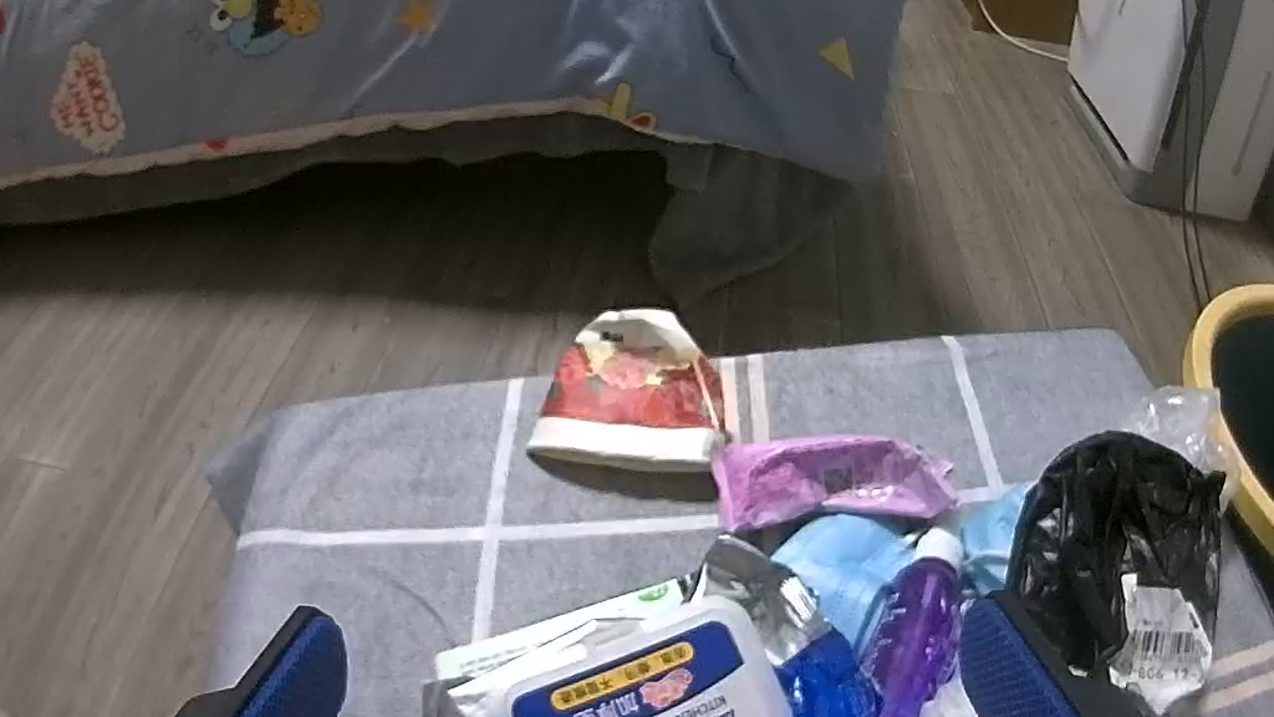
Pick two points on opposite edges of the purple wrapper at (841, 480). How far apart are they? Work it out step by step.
Real size ≈ 10.8 cm
Edge pixels: (716, 486), (950, 475)
Size in the image = √((950 − 716)² + (486 − 475)²) = 234 px
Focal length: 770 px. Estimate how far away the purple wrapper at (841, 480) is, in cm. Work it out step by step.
Distance = focal length × real size / size in the image = 770 × 10.8 / 234 = 35.5 cm
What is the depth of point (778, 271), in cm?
85.2
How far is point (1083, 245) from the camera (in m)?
0.88
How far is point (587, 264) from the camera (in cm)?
87.4
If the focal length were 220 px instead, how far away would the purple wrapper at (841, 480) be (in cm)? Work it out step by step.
Distance = focal length × real size / size in the image = 220 × 10.8 / 234 = 10.2 cm
